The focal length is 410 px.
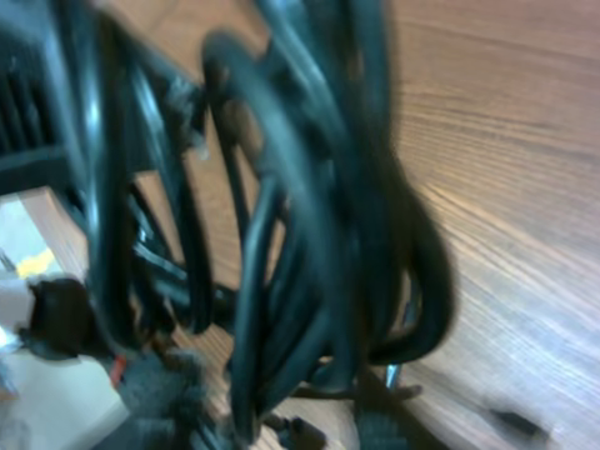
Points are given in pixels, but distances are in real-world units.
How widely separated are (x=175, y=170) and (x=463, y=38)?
22.62 inches

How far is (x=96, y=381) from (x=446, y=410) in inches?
65.32

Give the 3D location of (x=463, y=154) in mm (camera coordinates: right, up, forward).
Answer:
(187, 81, 472)

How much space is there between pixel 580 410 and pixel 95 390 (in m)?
1.744

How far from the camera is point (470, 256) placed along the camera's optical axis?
0.421 meters

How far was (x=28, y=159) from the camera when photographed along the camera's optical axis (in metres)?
0.092

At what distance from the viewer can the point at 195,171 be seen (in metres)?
0.651

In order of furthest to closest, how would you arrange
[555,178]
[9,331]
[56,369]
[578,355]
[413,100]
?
[56,369] → [413,100] → [555,178] → [9,331] → [578,355]

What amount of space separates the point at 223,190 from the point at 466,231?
1.128 ft

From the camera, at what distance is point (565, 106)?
44.6 cm

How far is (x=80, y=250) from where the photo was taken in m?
0.688

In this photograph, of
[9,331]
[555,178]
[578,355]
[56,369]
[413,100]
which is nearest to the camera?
[578,355]

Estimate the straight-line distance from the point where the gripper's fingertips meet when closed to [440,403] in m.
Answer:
0.339

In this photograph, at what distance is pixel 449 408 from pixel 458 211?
198 mm

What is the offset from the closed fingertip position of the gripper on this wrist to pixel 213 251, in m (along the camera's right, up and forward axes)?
(-0.118, -0.003, 0.472)

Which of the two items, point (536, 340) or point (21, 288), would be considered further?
point (21, 288)

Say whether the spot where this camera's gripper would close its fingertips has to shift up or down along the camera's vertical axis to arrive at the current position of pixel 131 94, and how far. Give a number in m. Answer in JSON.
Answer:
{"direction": "up", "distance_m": 0.059}

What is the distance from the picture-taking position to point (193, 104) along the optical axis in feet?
0.272

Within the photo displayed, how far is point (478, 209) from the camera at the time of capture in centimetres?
43.8

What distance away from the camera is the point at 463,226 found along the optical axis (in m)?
0.437

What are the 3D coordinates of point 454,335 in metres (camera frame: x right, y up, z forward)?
(0.148, -0.107, 0.397)

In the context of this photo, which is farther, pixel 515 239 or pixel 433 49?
pixel 433 49

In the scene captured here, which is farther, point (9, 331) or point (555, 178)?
point (555, 178)

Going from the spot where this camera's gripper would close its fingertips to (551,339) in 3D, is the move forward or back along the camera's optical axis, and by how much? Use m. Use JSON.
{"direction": "forward", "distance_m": 0.269}

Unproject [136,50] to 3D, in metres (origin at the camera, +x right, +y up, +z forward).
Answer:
(-0.031, 0.033, 0.075)

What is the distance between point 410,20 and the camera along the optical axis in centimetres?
59.4

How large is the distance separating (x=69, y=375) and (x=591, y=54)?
2.012m
